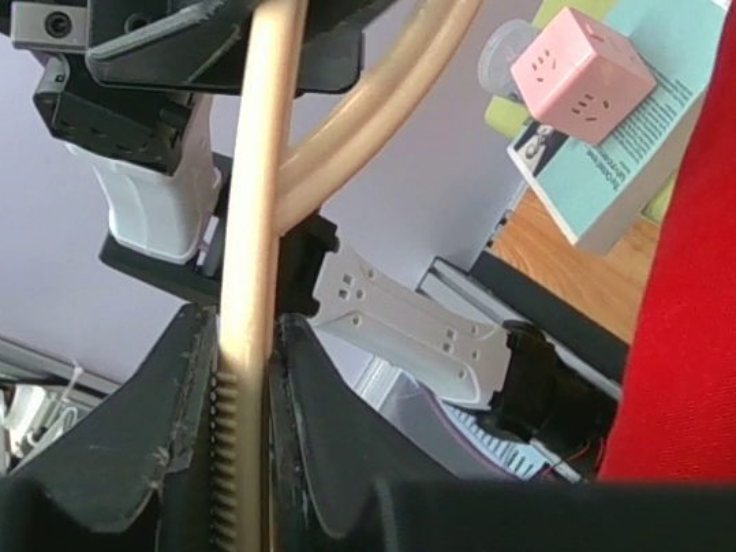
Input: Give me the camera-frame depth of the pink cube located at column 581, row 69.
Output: The pink cube located at column 581, row 69 appears at a camera distance of 573 mm.
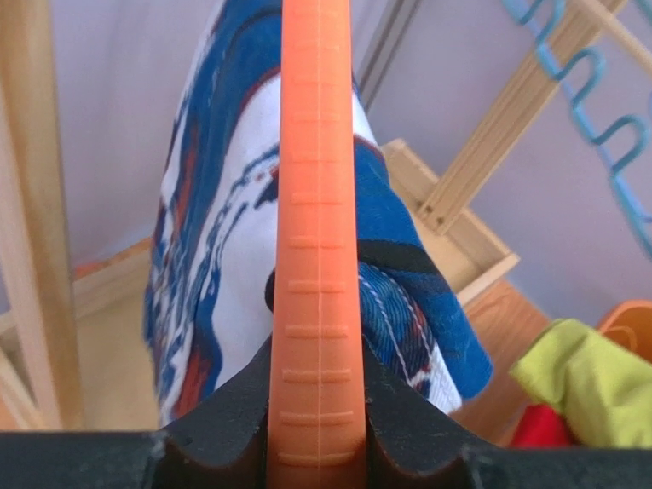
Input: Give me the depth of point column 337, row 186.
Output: Point column 337, row 186 appears at a camera distance of 96 mm.
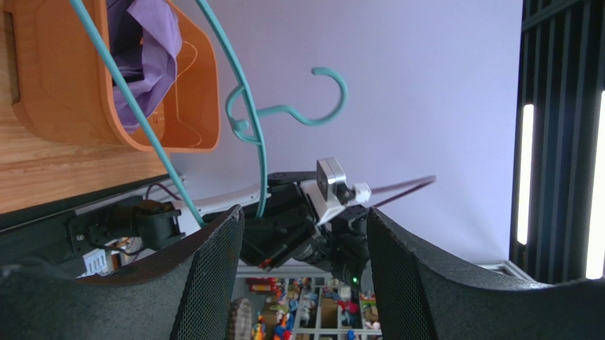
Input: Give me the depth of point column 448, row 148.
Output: Point column 448, row 148 appears at a camera distance of 816 mm.
